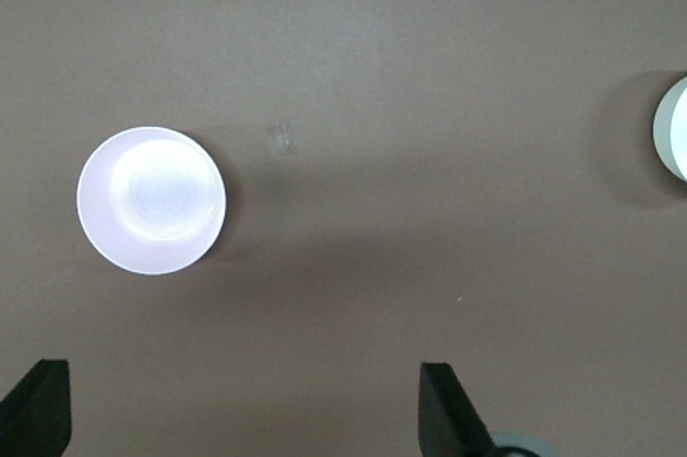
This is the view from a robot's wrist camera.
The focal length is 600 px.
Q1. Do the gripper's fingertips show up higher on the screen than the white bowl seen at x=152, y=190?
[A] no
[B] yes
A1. A

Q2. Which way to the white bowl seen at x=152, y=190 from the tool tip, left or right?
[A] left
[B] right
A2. A

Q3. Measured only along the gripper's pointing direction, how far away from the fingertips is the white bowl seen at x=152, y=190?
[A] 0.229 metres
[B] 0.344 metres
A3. B

